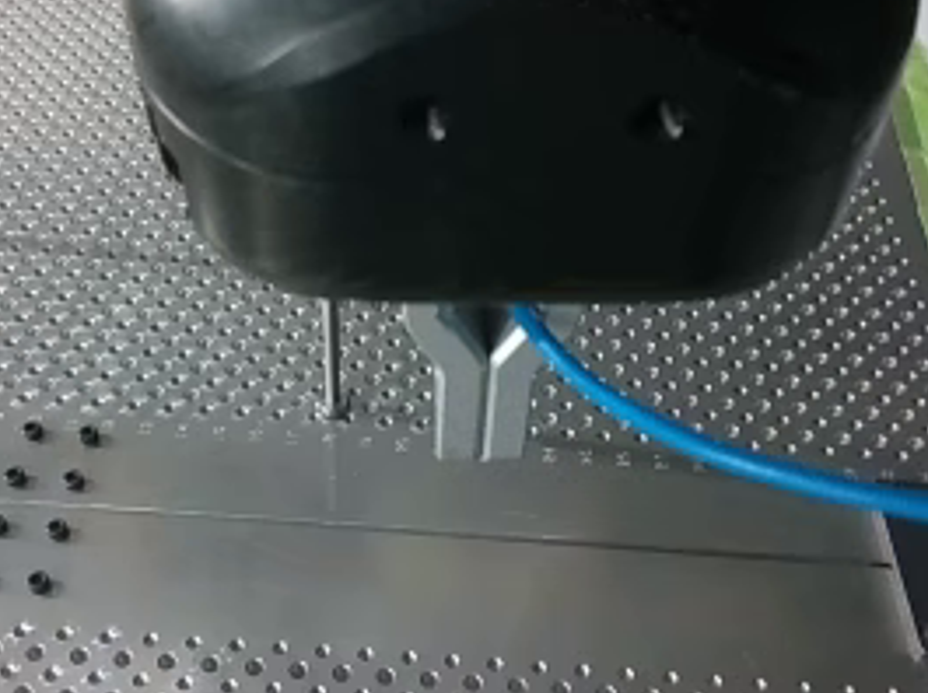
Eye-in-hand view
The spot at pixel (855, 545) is 0.0 inches above the table.
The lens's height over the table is 17.8 inches.
